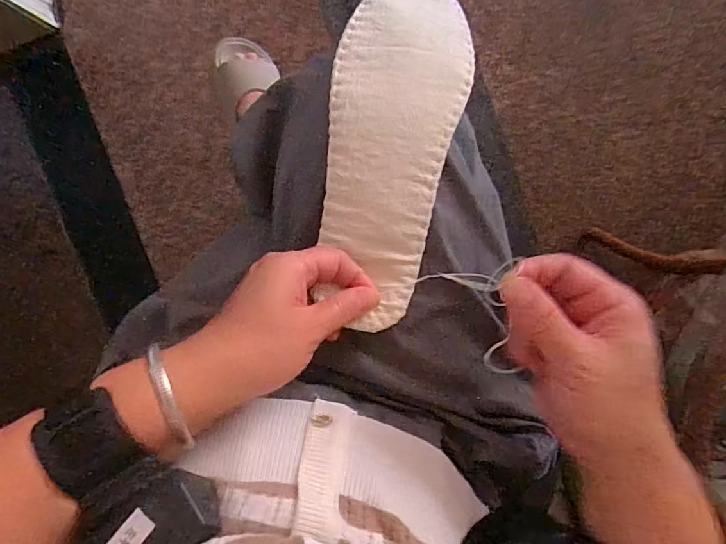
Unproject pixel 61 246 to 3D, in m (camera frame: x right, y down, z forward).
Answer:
(-0.625, -0.053, 0.980)

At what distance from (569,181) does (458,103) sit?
715mm

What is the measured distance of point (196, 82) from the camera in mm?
915

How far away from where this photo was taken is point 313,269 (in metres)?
0.284

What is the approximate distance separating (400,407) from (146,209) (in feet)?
2.621

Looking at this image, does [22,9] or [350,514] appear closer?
[350,514]

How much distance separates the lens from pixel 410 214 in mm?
301

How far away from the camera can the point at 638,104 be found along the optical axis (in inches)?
34.77

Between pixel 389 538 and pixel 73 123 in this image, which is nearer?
pixel 389 538

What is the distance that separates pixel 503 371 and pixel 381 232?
0.118 meters

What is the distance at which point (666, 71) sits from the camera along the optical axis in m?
0.867

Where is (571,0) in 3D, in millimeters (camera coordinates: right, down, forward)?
(368, -479, 868)

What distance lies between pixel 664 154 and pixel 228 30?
2.725 feet

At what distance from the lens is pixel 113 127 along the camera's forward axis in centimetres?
92.8

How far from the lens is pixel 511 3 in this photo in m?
0.921

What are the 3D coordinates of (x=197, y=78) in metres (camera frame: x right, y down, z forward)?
(-0.317, -0.369, 0.912)

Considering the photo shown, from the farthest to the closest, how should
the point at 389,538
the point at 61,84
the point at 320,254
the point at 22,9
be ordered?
the point at 61,84 → the point at 22,9 → the point at 320,254 → the point at 389,538

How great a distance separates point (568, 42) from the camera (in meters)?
0.882

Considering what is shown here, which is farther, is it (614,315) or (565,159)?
(565,159)

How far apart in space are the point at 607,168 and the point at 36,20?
109.3 cm

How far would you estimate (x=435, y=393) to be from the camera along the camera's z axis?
31.4 cm

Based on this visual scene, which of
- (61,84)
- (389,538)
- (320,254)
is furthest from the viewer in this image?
(61,84)

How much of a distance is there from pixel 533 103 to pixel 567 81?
2.70 inches
